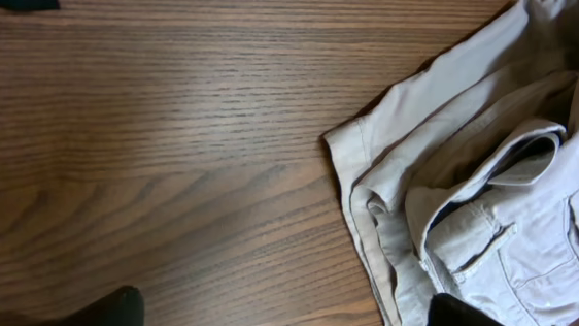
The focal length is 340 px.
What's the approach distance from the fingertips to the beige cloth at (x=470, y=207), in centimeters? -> The beige cloth at (x=470, y=207): 13.7 centimeters.
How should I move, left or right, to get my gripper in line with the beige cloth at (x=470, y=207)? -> Right, no doubt.
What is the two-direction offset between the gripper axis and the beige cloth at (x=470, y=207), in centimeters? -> It's 13.2 centimeters to the right and 4.6 centimeters down in the gripper's frame.
